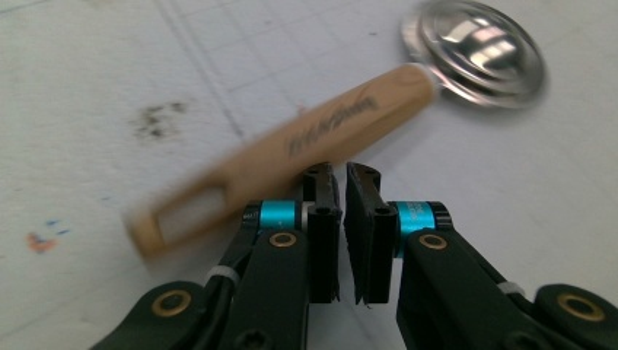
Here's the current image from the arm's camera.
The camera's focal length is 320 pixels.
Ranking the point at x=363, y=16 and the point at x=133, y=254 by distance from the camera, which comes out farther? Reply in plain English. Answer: The point at x=363, y=16 is deeper.
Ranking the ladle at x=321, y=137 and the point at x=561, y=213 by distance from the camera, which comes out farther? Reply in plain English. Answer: The point at x=561, y=213 is deeper.
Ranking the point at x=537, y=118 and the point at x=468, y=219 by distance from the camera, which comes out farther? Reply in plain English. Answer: The point at x=537, y=118 is deeper.
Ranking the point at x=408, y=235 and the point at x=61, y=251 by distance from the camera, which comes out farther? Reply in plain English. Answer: The point at x=61, y=251 is deeper.
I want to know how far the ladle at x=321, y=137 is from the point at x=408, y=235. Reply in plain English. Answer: Approximately 4.2 centimetres.
